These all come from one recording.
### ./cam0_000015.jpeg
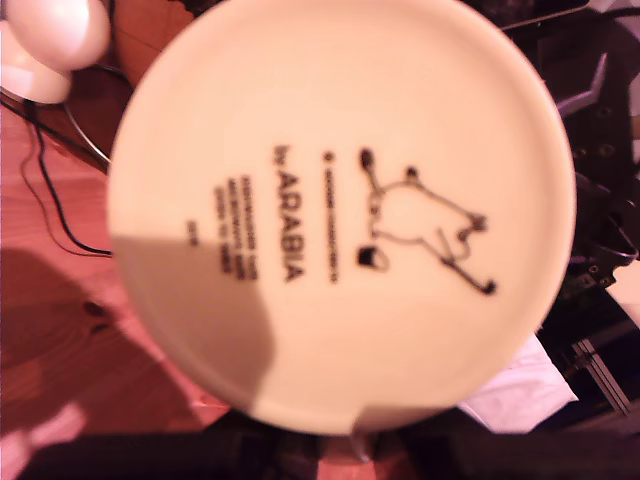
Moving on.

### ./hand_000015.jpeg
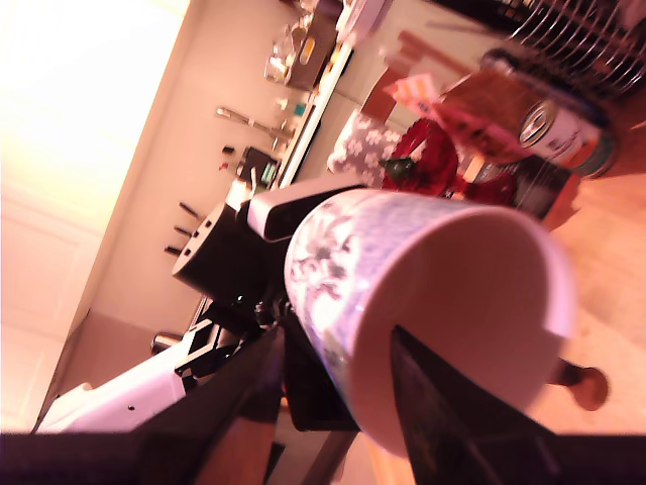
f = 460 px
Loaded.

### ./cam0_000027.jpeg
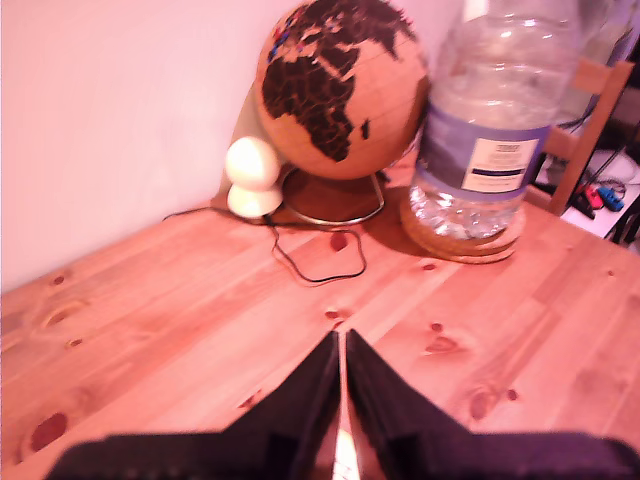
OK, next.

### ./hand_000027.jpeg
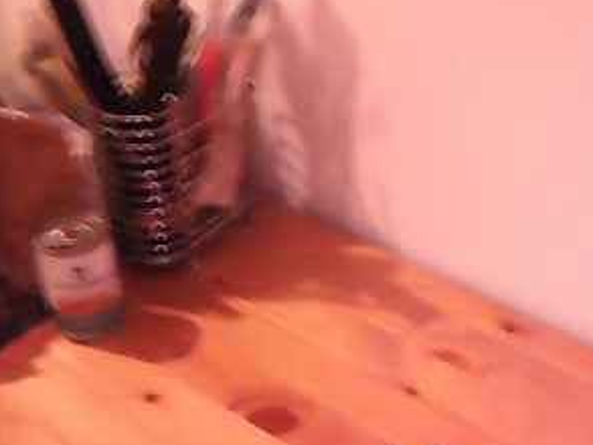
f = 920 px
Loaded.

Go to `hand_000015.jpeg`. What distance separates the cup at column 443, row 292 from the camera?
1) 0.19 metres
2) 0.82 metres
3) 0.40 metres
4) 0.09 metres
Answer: 1
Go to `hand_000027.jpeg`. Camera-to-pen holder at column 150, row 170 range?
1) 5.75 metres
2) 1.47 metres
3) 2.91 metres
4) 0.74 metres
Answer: 4
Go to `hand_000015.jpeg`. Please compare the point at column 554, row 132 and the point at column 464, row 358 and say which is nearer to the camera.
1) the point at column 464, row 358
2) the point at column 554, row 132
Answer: 1
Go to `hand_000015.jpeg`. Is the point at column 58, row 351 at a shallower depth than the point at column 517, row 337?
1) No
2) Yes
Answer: 1
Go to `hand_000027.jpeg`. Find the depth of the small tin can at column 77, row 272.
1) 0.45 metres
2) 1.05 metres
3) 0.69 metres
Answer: 3
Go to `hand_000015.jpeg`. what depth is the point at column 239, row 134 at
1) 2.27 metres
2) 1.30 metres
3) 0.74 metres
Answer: 1
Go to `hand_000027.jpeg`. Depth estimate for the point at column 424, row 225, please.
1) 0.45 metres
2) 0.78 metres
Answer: 2
